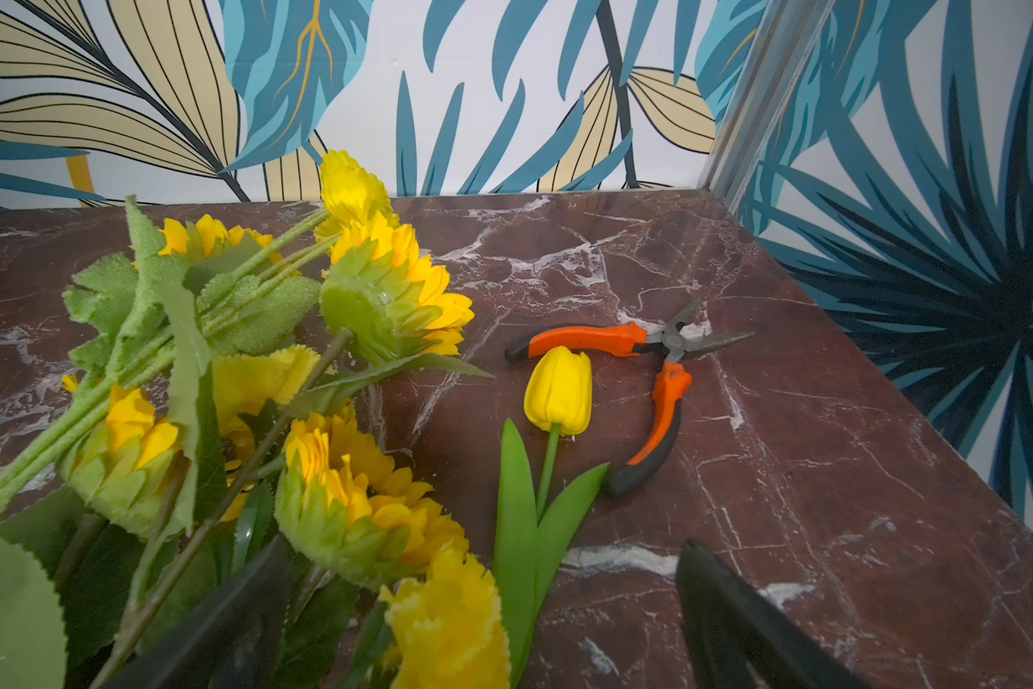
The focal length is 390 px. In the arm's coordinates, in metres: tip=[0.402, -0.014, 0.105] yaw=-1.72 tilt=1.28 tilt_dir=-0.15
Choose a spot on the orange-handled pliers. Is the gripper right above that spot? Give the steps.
Orange-handled pliers: at (626, 340)
Spot straight below the gripper: (479, 647)
Offset right in the picture ≈ 0.092 m
Offset up in the picture ≈ 0.146 m
Picture right, in the arm's axes = (cos(yaw), sin(yaw)) = (cos(-1.72), sin(-1.72)) = (-0.149, -0.989)
Picture up, in the arm's axes = (-sin(yaw), cos(yaw)) = (0.989, -0.149)
Move = offset right * picture right + offset up * picture up = 0.092 * (-0.149, -0.989) + 0.146 * (0.989, -0.149) = (0.131, -0.113) m
Goal = tip + move = (0.402, -0.014) + (0.131, -0.113) = (0.533, -0.127) m
Length of the move = sqrt(0.131^2 + (-0.113)^2) = 0.173 m
Lined up (within 0.02 m)? 0.173 >= 0.02, so no
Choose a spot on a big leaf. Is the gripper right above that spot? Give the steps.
Big leaf: at (194, 417)
Spot straight below the gripper: (479, 647)
Offset right in the picture ≈ -0.104 m
Offset up in the picture ≈ 0.047 m
Picture right, in the arm's axes = (cos(yaw), sin(yaw)) = (cos(-1.72), sin(-1.72)) = (-0.149, -0.989)
Picture up, in the arm's axes = (-sin(yaw), cos(yaw)) = (0.989, -0.149)
Move = offset right * picture right + offset up * picture up = -0.104 * (-0.149, -0.989) + 0.047 * (0.989, -0.149) = (0.062, 0.096) m
Goal = tip + move = (0.402, -0.014) + (0.062, 0.096) = (0.464, 0.082) m
Length of the move = sqrt(0.062^2 + 0.096^2) = 0.114 m
Lined up (within 0.02 m)? 0.114 >= 0.02, so no
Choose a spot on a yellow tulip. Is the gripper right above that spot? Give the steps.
Yellow tulip: at (561, 386)
Spot straight below the gripper: (479, 647)
Offset right in the picture ≈ 0.042 m
Offset up in the picture ≈ 0.099 m
Picture right, in the arm's axes = (cos(yaw), sin(yaw)) = (cos(-1.72), sin(-1.72)) = (-0.149, -0.989)
Picture up, in the arm's axes = (-sin(yaw), cos(yaw)) = (0.989, -0.149)
Move = offset right * picture right + offset up * picture up = 0.042 * (-0.149, -0.989) + 0.099 * (0.989, -0.149) = (0.092, -0.056) m
Goal = tip + move = (0.402, -0.014) + (0.092, -0.056) = (0.494, -0.070) m
Length of the move = sqrt(0.092^2 + (-0.056)^2) = 0.108 m
Lined up (within 0.02 m)? 0.108 >= 0.02, so no
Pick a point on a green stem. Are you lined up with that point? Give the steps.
Green stem: at (554, 432)
Spot straight below the gripper: (479, 647)
Offset right in the picture ≈ 0.038 m
Offset up in the picture ≈ 0.083 m
Picture right, in the arm's axes = (cos(yaw), sin(yaw)) = (cos(-1.72), sin(-1.72)) = (-0.149, -0.989)
Picture up, in the arm's axes = (-sin(yaw), cos(yaw)) = (0.989, -0.149)
Move = offset right * picture right + offset up * picture up = 0.038 * (-0.149, -0.989) + 0.083 * (0.989, -0.149) = (0.076, -0.050) m
Goal = tip + move = (0.402, -0.014) + (0.076, -0.050) = (0.478, -0.064) m
Length of the move = sqrt(0.076^2 + (-0.050)^2) = 0.091 m
Lined up (within 0.02 m)? 0.091 >= 0.02, so no
